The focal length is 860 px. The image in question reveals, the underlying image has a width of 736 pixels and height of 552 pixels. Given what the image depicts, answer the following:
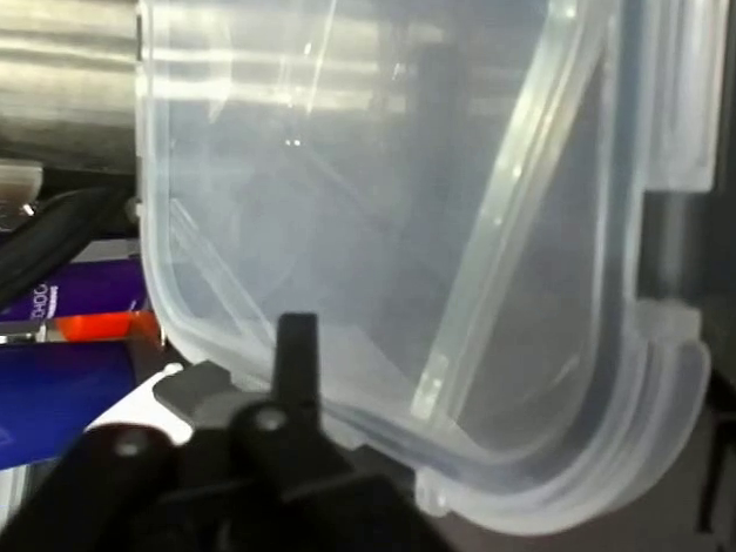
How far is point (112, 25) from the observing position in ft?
1.240

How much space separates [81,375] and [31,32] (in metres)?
0.212

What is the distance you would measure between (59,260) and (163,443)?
0.309m

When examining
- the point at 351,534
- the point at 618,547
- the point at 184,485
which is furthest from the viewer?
the point at 618,547

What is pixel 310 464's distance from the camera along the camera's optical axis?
0.108 metres

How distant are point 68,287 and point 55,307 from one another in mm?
14

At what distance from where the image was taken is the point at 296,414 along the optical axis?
123 millimetres

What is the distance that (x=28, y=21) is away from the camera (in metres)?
0.362

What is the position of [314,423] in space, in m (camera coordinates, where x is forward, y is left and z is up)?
(0.123, 0.008, -0.021)

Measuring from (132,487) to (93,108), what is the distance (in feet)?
1.029

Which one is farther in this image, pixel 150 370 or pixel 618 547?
pixel 150 370

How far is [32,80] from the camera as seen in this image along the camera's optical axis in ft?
1.206

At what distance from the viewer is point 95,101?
0.383 metres

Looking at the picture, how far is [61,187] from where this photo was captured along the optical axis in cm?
39.7

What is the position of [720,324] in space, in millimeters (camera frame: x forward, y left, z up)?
(190, -76, -10)

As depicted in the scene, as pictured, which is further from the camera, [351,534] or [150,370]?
[150,370]

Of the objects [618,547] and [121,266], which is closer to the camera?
[618,547]

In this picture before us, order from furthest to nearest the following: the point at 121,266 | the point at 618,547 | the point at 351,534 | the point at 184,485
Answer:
the point at 121,266 → the point at 618,547 → the point at 184,485 → the point at 351,534

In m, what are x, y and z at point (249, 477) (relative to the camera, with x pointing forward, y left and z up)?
(0.113, 0.016, -0.027)

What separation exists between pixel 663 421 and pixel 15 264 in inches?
12.81

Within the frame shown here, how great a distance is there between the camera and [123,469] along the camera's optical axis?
0.106 metres

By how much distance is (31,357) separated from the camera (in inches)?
19.43
